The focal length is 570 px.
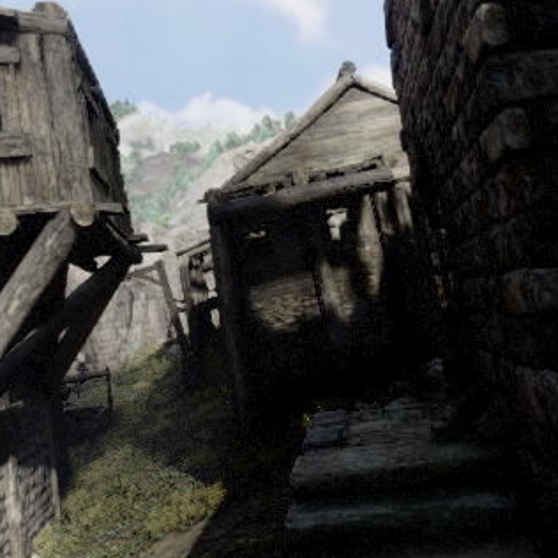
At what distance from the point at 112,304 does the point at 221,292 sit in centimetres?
1952

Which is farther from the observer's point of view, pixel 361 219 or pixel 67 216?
pixel 361 219

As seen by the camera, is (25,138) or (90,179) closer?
(25,138)

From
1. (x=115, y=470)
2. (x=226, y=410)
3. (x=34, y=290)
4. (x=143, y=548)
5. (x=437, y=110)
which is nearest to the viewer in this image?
(x=437, y=110)

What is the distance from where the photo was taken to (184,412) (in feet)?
58.3

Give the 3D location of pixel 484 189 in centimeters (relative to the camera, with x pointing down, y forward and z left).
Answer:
(-86, 521, -194)

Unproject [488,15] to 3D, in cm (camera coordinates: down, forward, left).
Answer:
(-209, 424, -165)

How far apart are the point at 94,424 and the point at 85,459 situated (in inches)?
95.8

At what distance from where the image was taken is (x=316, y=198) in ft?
44.7

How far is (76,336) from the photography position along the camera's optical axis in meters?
11.7

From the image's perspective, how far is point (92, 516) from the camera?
1072 cm

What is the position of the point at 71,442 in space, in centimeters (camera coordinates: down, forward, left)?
(504, 1854, 652)

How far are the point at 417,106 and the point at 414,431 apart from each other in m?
4.60

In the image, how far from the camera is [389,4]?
29.5ft

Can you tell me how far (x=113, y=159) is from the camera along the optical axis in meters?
11.4

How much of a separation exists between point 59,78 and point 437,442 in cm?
670

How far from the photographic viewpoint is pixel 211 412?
1663cm

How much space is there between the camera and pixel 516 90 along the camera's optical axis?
13.8 ft

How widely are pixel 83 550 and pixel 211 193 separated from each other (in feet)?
25.2

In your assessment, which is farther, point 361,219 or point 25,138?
point 361,219

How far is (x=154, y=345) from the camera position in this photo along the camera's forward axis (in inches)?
1386

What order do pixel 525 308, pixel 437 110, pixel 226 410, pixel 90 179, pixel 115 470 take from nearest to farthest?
pixel 525 308 → pixel 437 110 → pixel 90 179 → pixel 115 470 → pixel 226 410

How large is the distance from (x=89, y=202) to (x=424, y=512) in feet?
17.6
